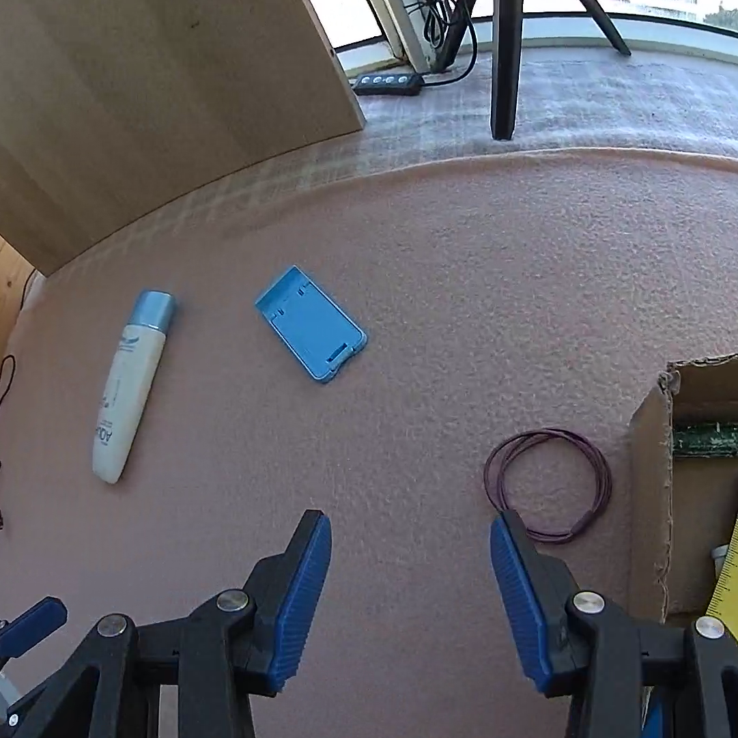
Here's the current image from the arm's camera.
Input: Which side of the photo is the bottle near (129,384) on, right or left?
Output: Left.
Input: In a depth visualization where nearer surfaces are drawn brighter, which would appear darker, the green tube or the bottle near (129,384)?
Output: The bottle.
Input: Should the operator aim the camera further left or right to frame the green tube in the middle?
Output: Right.
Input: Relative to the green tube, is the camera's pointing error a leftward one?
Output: Yes.
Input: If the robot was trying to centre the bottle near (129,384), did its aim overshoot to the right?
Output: Yes.
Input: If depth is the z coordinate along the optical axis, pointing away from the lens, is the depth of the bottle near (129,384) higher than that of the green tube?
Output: Yes.
